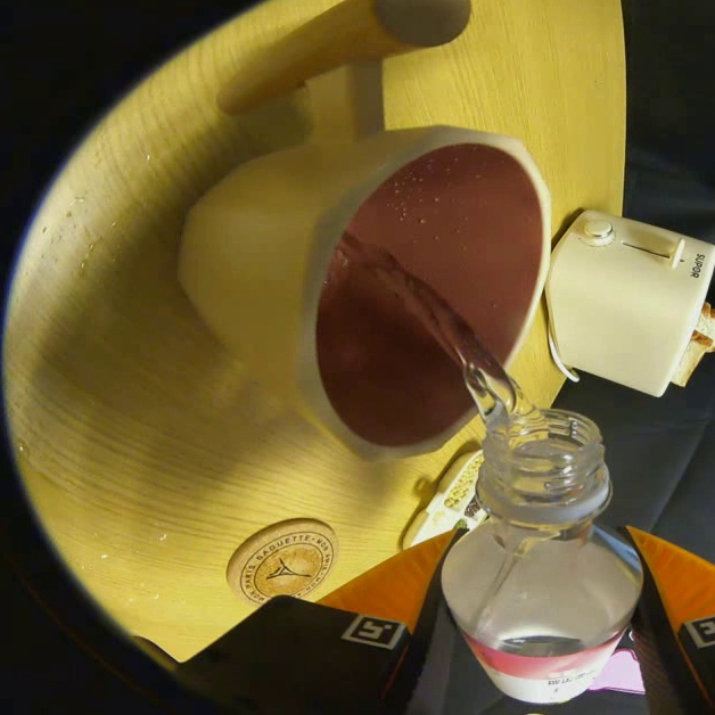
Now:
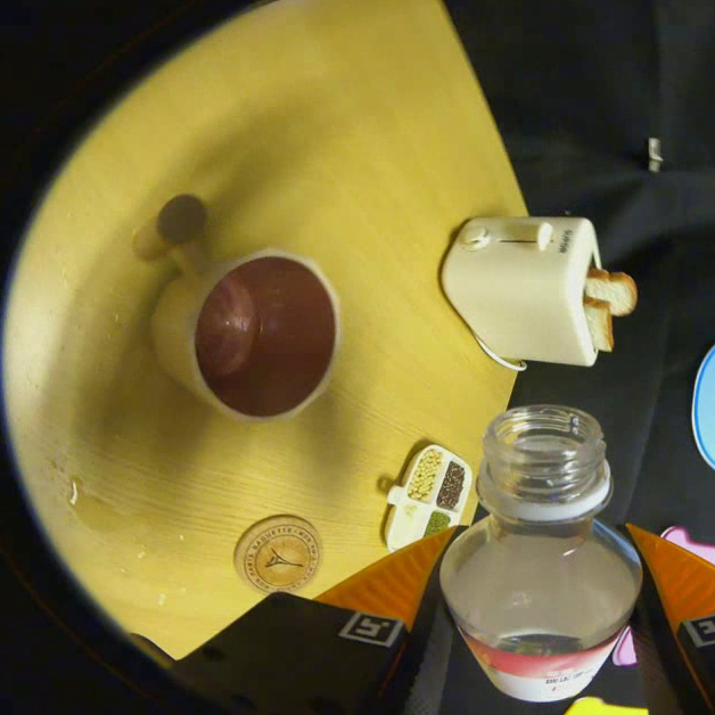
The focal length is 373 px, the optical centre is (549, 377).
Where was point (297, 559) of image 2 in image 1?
[306, 569]
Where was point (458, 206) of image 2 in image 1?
[577, 191]
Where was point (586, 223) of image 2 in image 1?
[714, 251]
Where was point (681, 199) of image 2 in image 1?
out of view
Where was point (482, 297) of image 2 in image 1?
[580, 296]
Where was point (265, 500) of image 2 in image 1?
[284, 499]
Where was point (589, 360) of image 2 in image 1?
[660, 390]
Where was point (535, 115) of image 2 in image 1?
[646, 122]
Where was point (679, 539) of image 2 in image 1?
hidden
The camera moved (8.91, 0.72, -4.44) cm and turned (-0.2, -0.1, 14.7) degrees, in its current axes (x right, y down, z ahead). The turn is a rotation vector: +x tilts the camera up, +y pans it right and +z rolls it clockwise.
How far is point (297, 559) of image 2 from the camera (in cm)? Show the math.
In image 1: (306, 569)
Lens distortion: too large to triangulate
Depth ≈ 22.1 cm
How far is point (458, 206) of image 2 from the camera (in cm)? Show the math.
In image 1: (577, 191)
Lens distortion: too large to triangulate
Depth ≈ 43.3 cm
